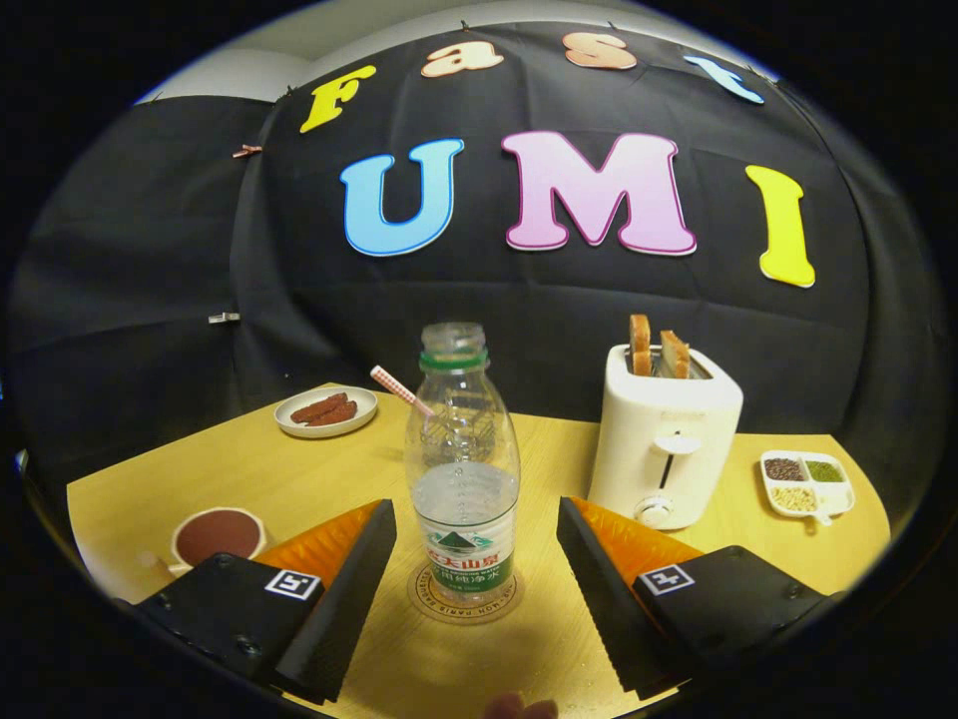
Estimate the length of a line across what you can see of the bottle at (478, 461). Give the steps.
Actual size ≈ 4.9 cm
Edge pixels: (406, 472), (518, 455)
Size in pixels = sqrt((518 - 406)^2 + (472 - 455)^2) = 113 px
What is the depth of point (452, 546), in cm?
13.9
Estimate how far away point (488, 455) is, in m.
0.130
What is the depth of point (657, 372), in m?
0.295
